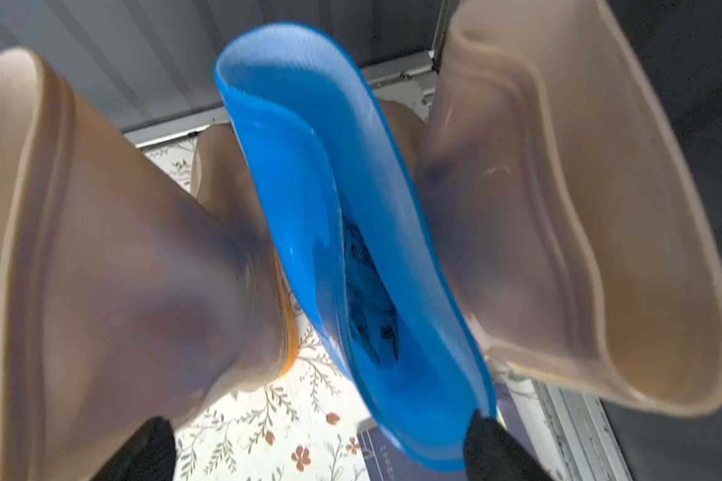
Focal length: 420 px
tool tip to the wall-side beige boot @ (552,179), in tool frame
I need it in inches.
3.0 in right, 1.3 in up and 2.6 in forward
